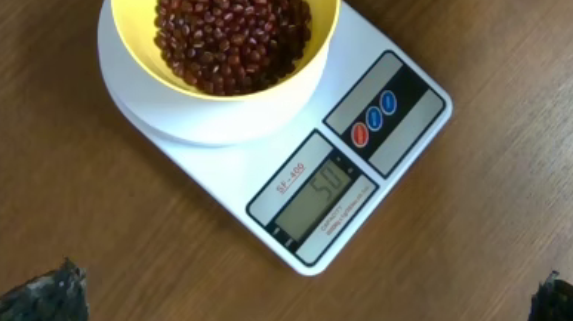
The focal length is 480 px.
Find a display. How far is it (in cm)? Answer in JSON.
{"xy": [330, 181], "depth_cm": 30.5}
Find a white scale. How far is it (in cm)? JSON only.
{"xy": [301, 166], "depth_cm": 30.3}
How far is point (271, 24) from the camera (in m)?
0.288
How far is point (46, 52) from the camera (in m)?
0.327
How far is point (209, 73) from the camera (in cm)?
28.4
